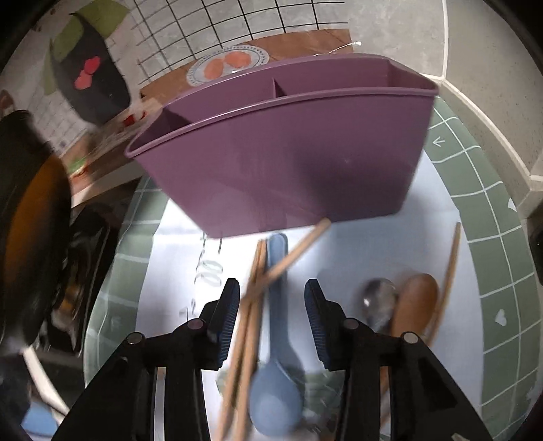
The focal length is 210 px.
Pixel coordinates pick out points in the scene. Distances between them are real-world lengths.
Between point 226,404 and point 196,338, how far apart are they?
8.8 cm

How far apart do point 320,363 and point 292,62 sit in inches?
8.47

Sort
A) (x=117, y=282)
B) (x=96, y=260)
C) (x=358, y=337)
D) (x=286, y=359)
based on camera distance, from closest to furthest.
(x=358, y=337), (x=286, y=359), (x=117, y=282), (x=96, y=260)

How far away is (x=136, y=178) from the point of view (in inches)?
11.19

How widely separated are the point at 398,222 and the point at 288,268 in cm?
9.7

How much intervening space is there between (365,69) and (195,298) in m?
0.228

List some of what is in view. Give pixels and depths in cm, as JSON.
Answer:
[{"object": "blue spoon", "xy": [276, 383], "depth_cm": 10.3}, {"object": "wooden spoon", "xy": [414, 305], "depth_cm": 10.9}, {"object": "small metal spoon", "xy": [378, 298], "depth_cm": 12.4}]

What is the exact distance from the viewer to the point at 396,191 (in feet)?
0.420

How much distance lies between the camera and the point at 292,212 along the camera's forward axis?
151mm

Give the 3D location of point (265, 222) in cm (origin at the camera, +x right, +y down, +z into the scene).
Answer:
(-0.4, -0.7, 16.2)

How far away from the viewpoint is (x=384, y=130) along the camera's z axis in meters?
0.088

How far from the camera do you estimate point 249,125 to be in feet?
0.296

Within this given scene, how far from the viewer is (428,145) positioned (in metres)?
0.174

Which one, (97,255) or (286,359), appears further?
(97,255)

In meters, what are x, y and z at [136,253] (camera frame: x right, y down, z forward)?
(-0.144, 0.025, 0.191)

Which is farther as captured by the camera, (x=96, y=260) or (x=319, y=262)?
(x=96, y=260)

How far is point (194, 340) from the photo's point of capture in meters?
0.069

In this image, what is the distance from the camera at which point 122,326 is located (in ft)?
0.495
